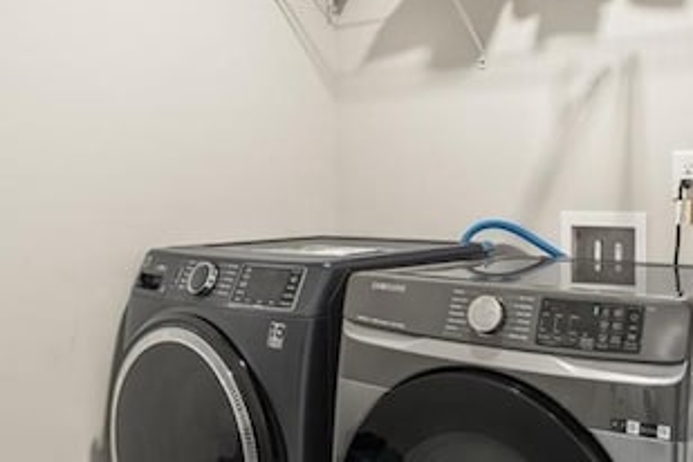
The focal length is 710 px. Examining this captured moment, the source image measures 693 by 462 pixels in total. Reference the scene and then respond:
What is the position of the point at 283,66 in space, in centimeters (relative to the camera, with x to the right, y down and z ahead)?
(-19, -53, 228)

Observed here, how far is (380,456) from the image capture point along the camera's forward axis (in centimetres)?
131

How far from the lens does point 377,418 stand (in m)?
1.31

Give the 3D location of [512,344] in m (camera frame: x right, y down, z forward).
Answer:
(0.27, 0.18, 1.12)

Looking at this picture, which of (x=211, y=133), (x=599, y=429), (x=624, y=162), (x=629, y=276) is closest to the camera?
(x=599, y=429)

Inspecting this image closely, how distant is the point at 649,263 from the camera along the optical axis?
1.70m

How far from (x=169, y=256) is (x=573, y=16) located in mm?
1222

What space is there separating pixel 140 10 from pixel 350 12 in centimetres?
72

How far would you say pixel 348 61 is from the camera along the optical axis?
7.89 feet

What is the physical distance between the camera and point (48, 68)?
1782 mm

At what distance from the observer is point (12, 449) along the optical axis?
5.82 feet

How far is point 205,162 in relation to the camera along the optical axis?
82.6 inches

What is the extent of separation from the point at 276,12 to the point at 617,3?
105 cm

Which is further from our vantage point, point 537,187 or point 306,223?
point 306,223

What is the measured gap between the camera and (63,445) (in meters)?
1.86

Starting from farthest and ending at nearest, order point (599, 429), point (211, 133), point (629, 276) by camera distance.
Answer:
point (211, 133) → point (629, 276) → point (599, 429)

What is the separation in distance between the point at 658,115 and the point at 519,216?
1.60 ft

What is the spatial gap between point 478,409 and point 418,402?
0.42 ft

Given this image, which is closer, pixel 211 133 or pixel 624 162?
pixel 624 162

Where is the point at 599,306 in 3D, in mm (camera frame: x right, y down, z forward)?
(394, 117, 1055)

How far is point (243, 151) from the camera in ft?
7.17

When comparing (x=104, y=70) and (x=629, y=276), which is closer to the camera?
(x=629, y=276)

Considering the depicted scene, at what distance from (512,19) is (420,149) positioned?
496mm
